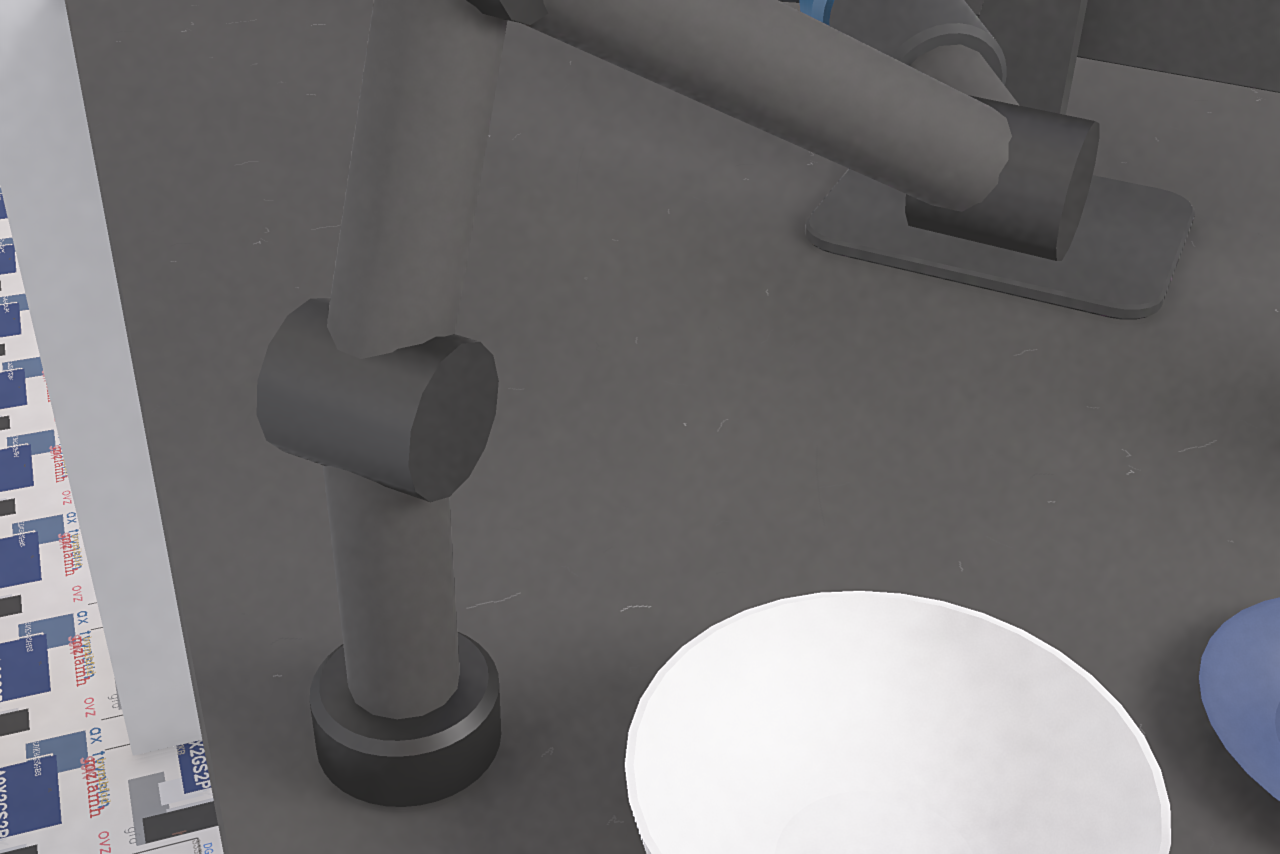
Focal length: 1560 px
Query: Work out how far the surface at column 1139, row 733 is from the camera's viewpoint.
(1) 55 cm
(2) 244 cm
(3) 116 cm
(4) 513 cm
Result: (1)
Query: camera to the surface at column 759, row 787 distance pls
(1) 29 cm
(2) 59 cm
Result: (2)
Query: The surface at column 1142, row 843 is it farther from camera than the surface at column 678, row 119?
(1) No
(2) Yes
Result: (1)
